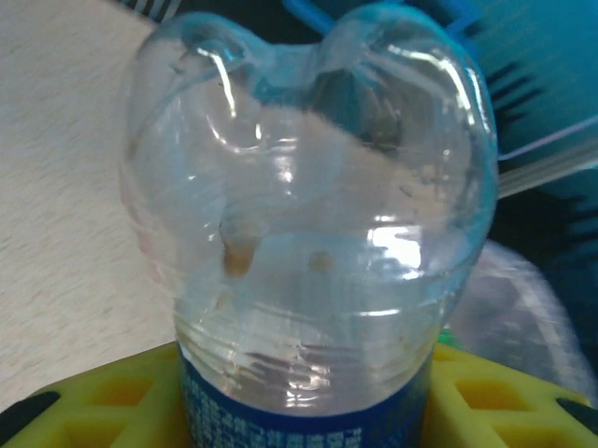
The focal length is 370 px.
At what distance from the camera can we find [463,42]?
54.4 cm

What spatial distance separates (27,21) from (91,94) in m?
0.100

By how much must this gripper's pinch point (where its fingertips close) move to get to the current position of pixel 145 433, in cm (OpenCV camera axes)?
(-2.4, -0.2, -3.9)

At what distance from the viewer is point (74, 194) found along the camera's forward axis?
388mm

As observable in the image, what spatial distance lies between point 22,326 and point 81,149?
194 millimetres

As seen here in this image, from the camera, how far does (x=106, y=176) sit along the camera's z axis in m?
0.415

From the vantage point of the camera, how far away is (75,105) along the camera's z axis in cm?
41.7

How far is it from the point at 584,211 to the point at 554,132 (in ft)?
0.566

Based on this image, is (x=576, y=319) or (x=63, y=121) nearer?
(x=63, y=121)

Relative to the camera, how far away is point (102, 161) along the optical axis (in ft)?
1.370

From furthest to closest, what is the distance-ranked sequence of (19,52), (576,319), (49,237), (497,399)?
(576,319)
(19,52)
(49,237)
(497,399)

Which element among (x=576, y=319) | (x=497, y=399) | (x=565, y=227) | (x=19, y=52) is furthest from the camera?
(x=565, y=227)

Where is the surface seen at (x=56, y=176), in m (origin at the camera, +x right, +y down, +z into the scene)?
(-0.258, -0.050, 0.382)

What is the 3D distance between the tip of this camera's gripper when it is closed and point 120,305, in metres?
0.351

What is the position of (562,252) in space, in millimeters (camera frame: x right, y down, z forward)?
(541, 59, 737)

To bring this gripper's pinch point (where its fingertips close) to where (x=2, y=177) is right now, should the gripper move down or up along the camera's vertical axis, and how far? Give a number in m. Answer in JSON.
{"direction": "up", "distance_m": 0.079}

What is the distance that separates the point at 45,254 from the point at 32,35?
25.9cm

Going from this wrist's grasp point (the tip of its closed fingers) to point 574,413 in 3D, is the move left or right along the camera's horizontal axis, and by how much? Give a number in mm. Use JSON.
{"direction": "right", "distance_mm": 43}

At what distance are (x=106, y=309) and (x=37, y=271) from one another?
0.239ft

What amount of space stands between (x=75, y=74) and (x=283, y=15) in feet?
0.931

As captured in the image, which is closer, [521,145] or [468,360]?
[468,360]

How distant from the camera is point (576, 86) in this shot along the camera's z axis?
610mm

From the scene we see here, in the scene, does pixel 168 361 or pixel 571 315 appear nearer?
pixel 168 361

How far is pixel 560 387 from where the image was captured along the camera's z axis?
65 millimetres

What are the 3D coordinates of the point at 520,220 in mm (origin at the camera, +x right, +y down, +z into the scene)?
(506, -6, 822)

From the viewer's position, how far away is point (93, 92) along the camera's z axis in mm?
435

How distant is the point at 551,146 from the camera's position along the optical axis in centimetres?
75.0
